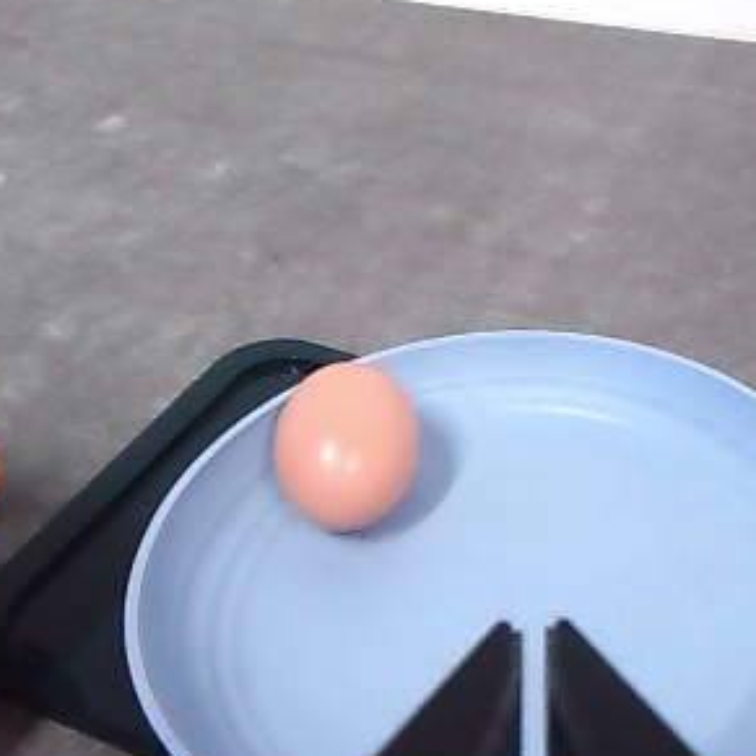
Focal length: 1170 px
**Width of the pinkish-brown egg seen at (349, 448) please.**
Around 4.3 cm across.

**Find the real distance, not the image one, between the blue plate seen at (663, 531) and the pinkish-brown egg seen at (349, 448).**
Somewhere around 9.6 cm.

